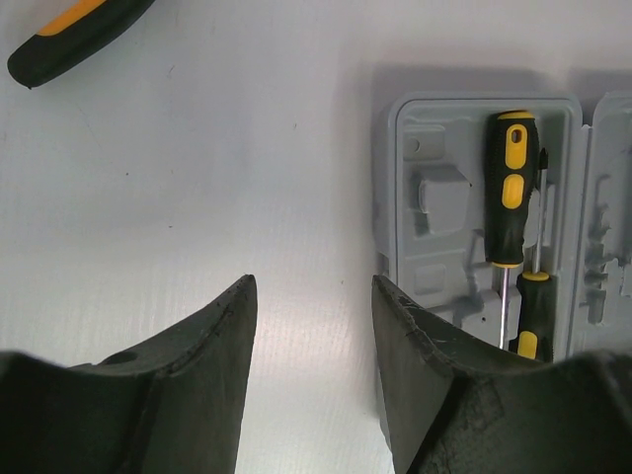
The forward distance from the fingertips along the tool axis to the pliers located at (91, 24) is 67 millimetres.
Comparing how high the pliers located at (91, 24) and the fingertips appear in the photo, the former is higher.
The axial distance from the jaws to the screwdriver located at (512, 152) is 77 millimetres.
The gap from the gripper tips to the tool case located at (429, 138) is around 105 millimetres.
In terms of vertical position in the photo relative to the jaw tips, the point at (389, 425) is further down.
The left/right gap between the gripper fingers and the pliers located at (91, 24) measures 80 millimetres left.
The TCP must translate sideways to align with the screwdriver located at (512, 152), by 102 millimetres right.
